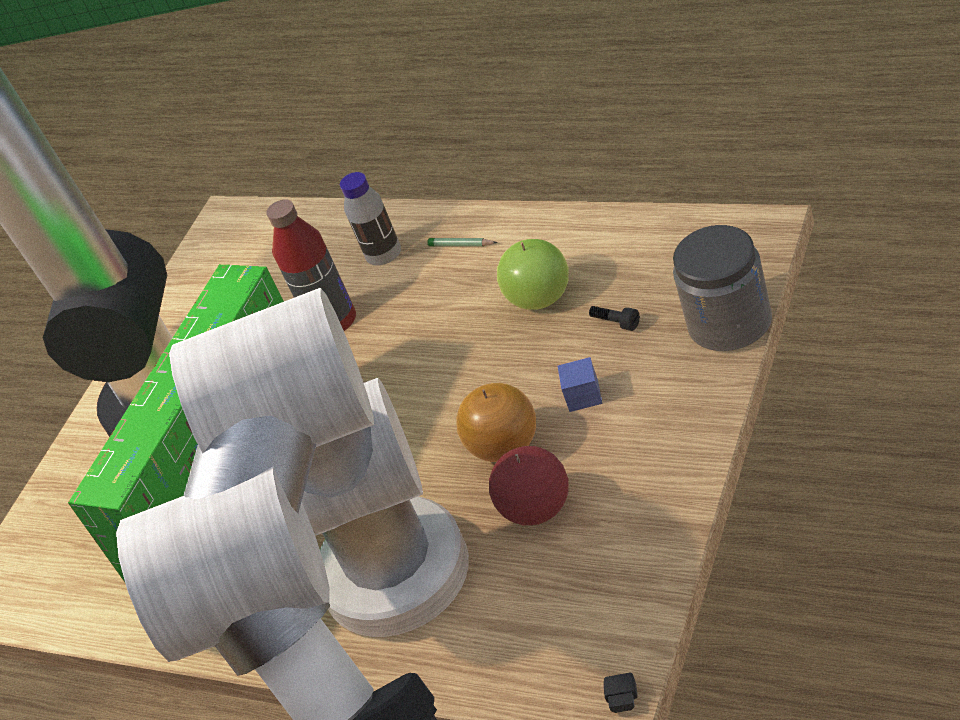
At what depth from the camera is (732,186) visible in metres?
3.108

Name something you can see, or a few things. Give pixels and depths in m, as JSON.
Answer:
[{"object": "bolt", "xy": [622, 318], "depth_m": 1.643}]

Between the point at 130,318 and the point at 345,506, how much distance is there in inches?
14.62

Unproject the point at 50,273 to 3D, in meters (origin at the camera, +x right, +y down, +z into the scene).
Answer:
(-0.421, -0.085, 1.582)

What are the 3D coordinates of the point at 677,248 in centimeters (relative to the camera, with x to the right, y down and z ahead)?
(19.2, -10.9, 157.0)

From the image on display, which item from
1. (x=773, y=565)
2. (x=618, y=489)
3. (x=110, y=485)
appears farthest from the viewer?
(x=773, y=565)

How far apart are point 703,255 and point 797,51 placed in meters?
1.926

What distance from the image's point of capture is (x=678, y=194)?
313.5cm

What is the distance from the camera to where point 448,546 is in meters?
1.475

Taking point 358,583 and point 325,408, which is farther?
point 358,583

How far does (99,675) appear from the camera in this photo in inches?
105.90

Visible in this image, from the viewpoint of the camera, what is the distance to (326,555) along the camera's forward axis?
150.9 cm

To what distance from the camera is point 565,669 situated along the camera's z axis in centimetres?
138.9

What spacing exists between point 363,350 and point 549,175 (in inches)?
63.19

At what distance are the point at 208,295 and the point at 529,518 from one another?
1.238 ft

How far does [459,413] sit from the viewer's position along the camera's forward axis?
5.105 feet

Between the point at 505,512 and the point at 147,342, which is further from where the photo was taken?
the point at 147,342

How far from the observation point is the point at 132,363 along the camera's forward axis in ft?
5.391
